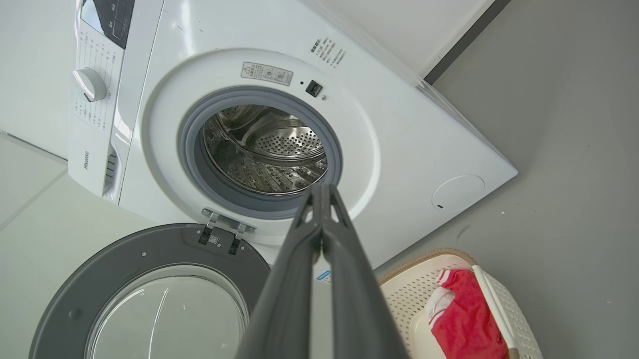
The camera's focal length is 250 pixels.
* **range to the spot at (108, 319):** 0.451 meters
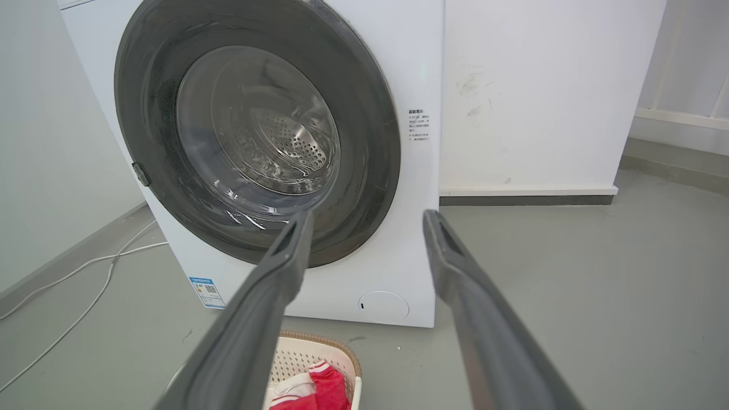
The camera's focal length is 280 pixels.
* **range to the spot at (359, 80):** 0.363 meters
